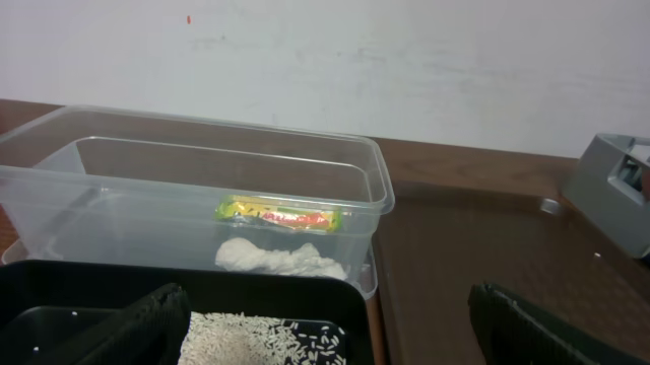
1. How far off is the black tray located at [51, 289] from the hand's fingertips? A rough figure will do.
265 mm
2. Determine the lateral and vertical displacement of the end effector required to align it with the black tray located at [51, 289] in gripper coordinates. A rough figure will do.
211 mm left; 111 mm down
